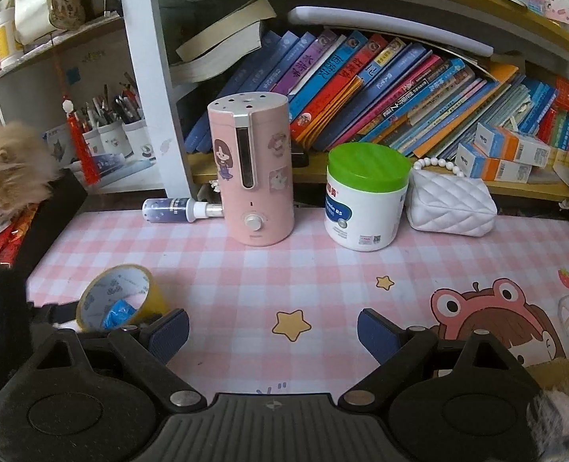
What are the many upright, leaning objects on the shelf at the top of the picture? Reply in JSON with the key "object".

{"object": "books"}

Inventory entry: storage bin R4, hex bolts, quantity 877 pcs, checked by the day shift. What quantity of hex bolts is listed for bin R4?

877 pcs

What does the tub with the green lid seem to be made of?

It seems to be made of plastic.

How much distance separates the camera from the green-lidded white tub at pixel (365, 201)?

28.7 cm

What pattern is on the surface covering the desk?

Pink and white checks, with cartoon designs

